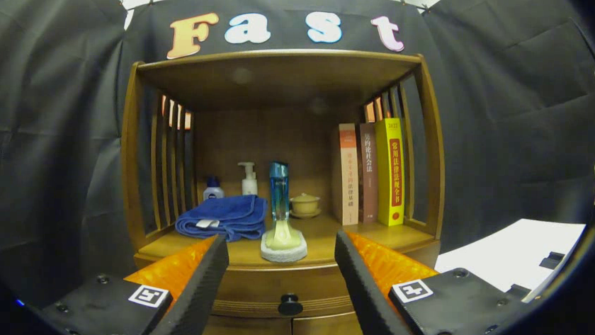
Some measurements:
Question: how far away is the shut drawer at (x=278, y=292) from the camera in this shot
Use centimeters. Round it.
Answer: 33cm.

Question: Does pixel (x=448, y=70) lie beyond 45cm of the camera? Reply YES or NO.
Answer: YES.

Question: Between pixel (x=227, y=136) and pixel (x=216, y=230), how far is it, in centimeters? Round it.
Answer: 36cm.

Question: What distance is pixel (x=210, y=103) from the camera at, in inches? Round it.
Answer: 24in.

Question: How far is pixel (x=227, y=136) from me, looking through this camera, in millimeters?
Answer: 689mm.

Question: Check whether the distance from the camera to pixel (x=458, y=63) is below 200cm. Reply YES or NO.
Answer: YES.

